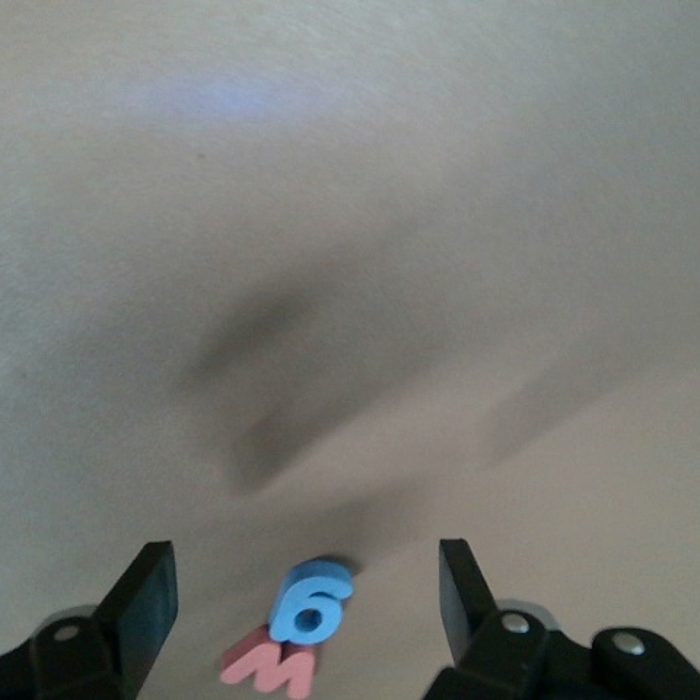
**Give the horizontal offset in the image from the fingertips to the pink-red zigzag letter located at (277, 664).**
left by 1.3 cm

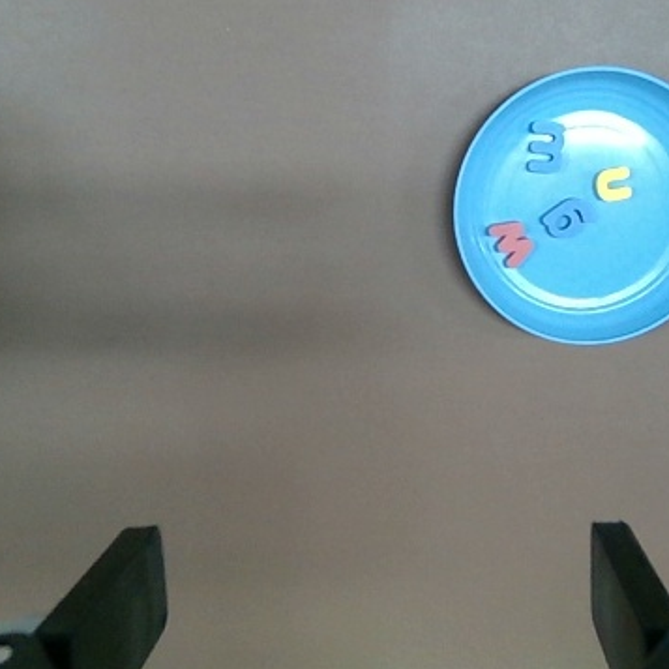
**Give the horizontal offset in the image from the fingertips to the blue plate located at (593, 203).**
right by 13.5 cm

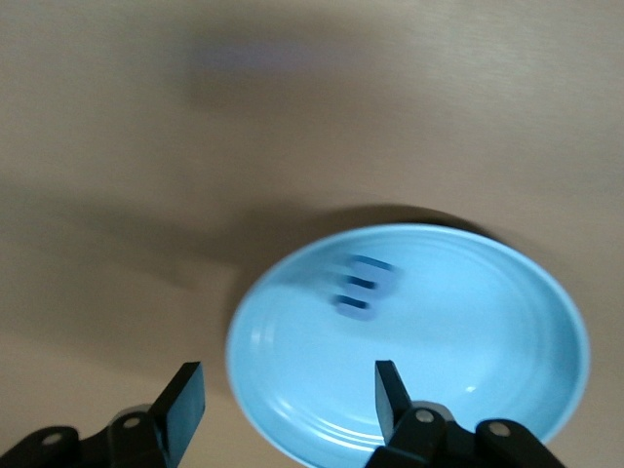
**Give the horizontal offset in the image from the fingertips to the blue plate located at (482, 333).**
right by 11.0 cm

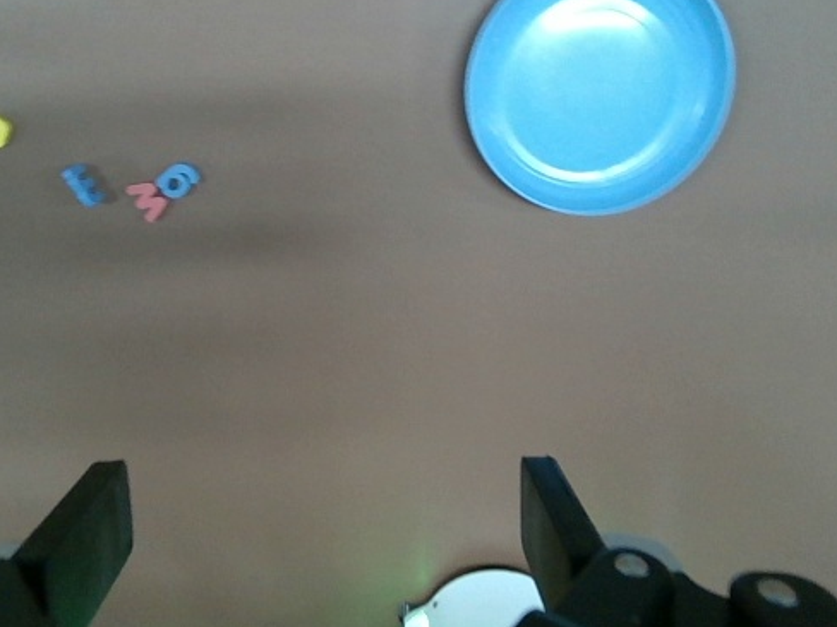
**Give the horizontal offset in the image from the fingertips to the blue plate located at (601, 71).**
right by 19.3 cm

